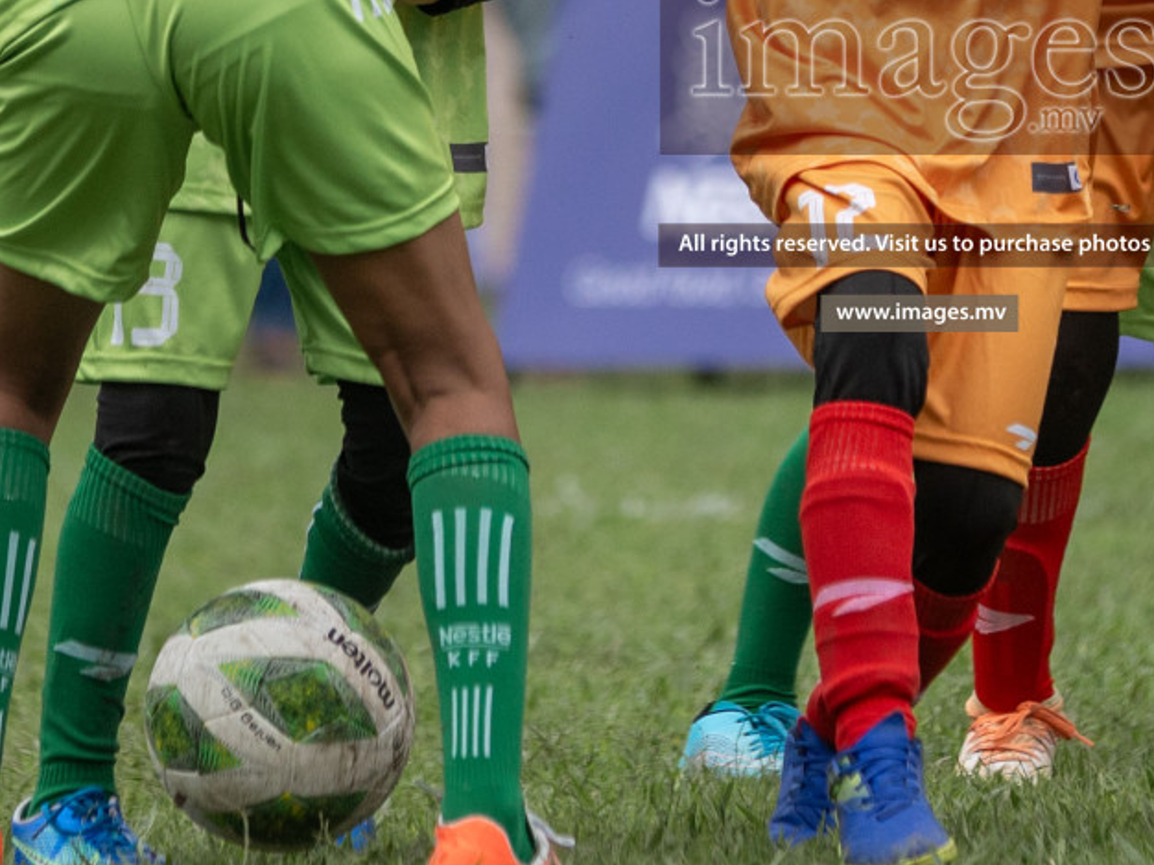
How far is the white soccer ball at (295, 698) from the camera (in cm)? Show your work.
Opposite edges: (278, 578), (278, 850)
Actual span ≈ 29.4 cm
Span in the image = 850 - 578 = 272 px
Focal length ≈ 6920 px
Depth = focal length · actual span / span in the image = 6920 · 29.4 / 272 = 748.0 cm
